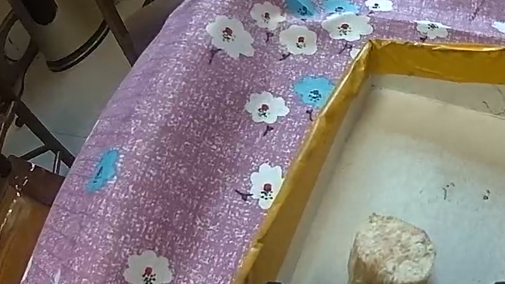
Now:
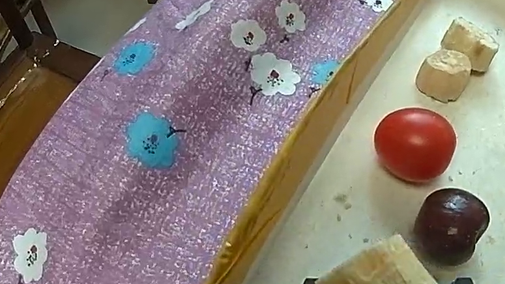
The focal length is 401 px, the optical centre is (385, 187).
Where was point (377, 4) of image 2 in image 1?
[266, 192]
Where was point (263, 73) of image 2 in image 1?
out of view
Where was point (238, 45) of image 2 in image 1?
out of view
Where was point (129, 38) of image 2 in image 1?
out of view
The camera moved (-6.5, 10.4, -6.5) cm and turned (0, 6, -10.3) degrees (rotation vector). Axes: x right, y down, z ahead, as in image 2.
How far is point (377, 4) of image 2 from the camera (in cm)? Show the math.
Same point in image 1: (266, 192)
Lens distortion: too large to triangulate
Estimated depth: about 22.8 cm
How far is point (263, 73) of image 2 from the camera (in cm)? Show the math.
Same point in image 1: out of view, so can't triangulate
Estimated depth: about 18.1 cm
